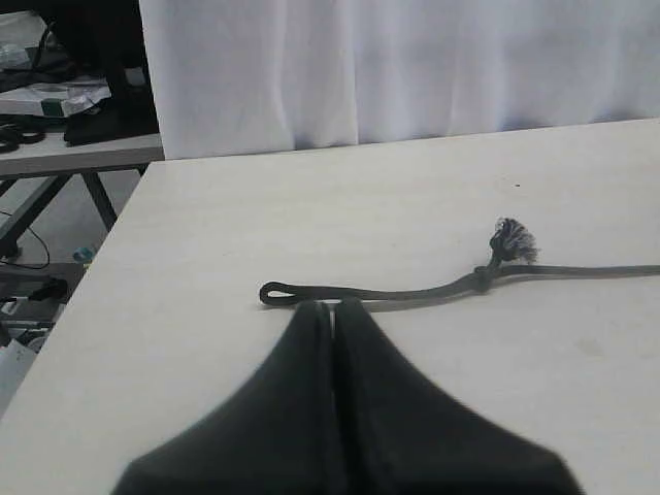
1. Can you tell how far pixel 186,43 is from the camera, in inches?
24.3 in or so.
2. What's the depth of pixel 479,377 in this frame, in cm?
Estimated at 34.4 cm.
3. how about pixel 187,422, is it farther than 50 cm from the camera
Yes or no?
no
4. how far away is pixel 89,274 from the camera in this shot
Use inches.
Roughly 19.1 in from the viewpoint.
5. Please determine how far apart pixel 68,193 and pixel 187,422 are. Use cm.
I'd say 164.5 cm.
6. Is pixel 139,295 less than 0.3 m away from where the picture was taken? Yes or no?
no
